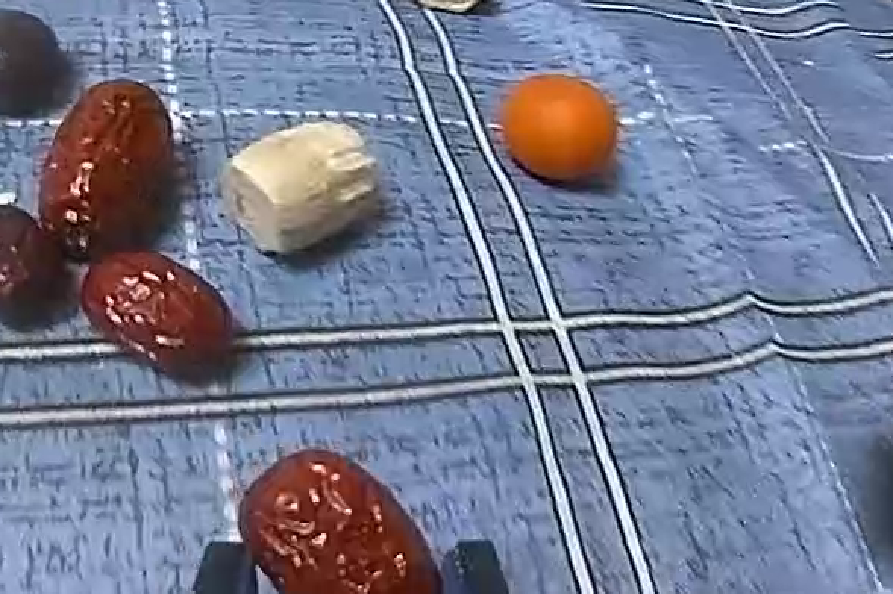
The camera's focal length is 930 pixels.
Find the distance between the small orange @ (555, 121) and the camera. It's about 0.235 m away.
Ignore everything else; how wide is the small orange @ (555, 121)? Somewhere near 0.031 m.
